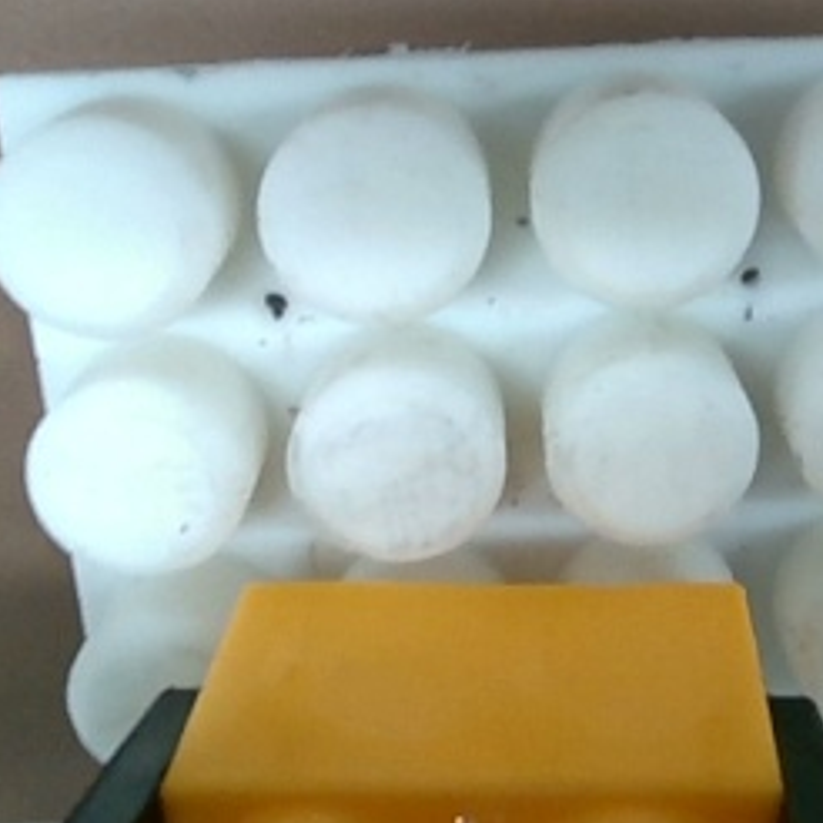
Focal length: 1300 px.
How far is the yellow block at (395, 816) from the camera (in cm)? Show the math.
Real size ≈ 5.8 cm
Edge pixels: (168, 816), (774, 816)
Size in pixels = 774 − 168 = 606 px
Depth = focal length × real size / size in pixels = 1300 × 5.8 / 606 = 12.4 cm
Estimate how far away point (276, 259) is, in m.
0.151
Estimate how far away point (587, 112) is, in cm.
15.0
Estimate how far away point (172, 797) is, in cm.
12.4
